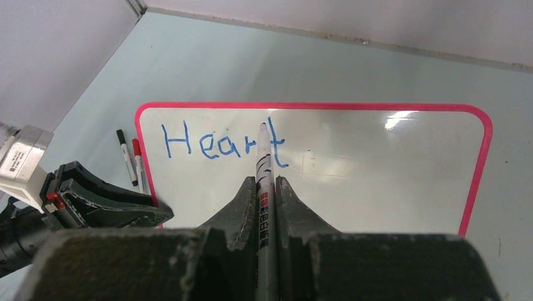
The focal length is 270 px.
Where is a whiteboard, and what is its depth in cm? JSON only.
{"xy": [380, 163], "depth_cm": 26.0}
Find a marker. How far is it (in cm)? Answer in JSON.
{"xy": [119, 131], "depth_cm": 56.8}
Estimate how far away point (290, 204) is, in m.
0.099
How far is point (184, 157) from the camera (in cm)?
30.8
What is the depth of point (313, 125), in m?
0.261
